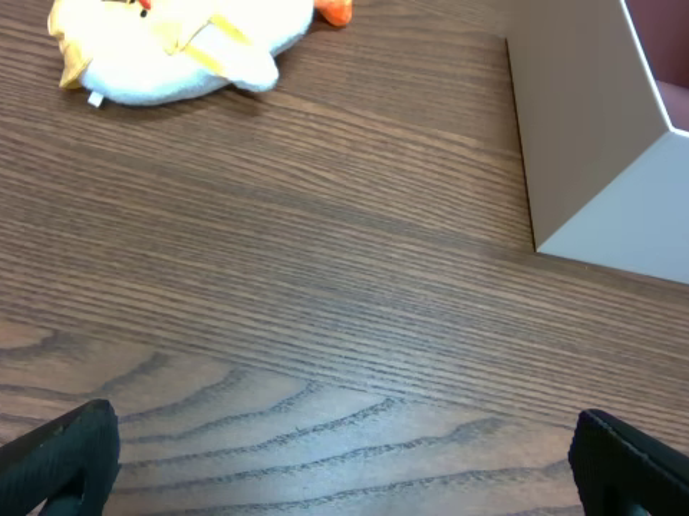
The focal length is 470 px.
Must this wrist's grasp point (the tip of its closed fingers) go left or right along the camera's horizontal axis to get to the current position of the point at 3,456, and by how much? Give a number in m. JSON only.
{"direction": "left", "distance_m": 0.050}

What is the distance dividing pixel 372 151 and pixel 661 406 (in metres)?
0.189

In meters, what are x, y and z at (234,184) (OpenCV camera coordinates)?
(-0.053, -0.036, 0.225)

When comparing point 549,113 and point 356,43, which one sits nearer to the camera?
point 549,113

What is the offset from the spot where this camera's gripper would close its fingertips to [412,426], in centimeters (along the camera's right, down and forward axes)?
(2.7, 3.3, 9.0)

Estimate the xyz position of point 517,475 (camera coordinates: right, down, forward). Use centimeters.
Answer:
(6.9, 8.7, 18.4)

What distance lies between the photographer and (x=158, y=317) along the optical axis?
0.607 ft

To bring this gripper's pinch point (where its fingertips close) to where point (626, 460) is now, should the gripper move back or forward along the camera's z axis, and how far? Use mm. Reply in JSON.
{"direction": "back", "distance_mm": 18}

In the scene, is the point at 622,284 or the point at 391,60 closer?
the point at 622,284

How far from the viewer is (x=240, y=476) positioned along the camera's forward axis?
163 millimetres

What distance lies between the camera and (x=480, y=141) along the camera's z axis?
0.915 ft

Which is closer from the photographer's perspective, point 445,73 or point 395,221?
point 395,221

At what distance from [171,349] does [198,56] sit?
0.447ft

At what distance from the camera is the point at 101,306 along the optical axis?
0.597 ft

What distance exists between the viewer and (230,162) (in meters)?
0.231

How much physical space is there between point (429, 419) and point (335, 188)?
119mm

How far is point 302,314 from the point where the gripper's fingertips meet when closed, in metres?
0.105

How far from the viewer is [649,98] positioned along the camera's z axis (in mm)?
177

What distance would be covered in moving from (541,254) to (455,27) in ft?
0.621

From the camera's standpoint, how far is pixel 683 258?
23.5 centimetres

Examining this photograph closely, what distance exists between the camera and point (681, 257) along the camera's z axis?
0.766ft

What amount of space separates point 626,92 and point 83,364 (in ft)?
0.783

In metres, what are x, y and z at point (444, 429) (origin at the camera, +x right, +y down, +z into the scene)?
(0.040, 0.069, 0.187)

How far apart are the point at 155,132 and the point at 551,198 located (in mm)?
202

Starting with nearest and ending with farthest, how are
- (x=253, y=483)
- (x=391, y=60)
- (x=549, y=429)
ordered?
(x=253, y=483)
(x=549, y=429)
(x=391, y=60)

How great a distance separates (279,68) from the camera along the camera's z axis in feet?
0.896

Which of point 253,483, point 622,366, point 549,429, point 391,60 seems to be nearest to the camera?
point 253,483
